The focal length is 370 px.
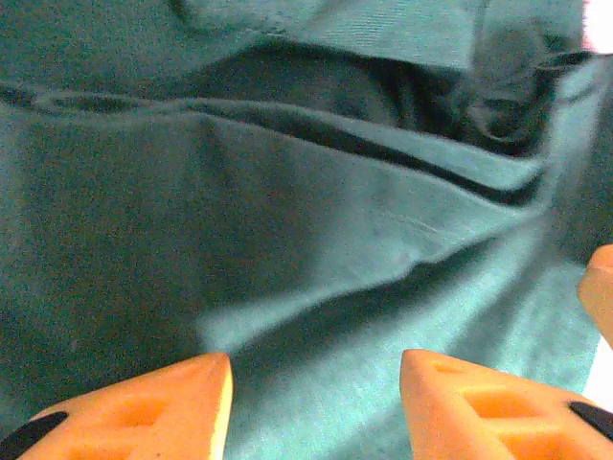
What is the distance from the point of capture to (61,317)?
0.07 metres

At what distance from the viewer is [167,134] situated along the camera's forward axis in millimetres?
82

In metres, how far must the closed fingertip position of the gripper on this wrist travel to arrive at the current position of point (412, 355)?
0.02

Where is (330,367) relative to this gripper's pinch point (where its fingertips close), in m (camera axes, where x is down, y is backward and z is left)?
(0.004, -0.011, -0.004)

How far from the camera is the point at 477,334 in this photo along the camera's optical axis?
0.14 metres

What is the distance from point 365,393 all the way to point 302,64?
9.6cm

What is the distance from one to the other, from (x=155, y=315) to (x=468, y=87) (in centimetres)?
12.0

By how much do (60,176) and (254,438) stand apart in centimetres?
7.6

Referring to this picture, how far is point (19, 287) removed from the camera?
0.07 meters

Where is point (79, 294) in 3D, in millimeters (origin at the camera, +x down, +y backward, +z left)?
(13, -77, 48)

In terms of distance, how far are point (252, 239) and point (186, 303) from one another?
22mm

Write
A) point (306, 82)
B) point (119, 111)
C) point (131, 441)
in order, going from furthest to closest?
point (306, 82) → point (119, 111) → point (131, 441)

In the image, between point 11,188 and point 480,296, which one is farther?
point 480,296

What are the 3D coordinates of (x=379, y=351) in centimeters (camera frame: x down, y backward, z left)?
(3.6, -11.2, -2.1)

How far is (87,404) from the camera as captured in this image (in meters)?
0.07

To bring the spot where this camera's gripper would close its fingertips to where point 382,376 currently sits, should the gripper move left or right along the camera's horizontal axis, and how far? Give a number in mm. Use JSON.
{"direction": "right", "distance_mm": 21}

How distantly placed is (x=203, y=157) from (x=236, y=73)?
2.5 centimetres

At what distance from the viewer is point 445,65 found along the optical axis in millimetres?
113

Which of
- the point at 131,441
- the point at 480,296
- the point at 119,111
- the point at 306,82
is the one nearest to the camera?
the point at 131,441

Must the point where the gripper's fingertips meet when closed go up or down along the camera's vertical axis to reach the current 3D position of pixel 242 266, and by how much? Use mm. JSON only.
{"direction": "up", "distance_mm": 25}

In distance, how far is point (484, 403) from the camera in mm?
72

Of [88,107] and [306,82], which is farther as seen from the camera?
[306,82]

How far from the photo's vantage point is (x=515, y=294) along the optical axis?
0.497 ft

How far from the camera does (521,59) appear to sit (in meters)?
0.14

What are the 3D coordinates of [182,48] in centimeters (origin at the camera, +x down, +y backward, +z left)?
(-4.2, -8.5, 2.9)
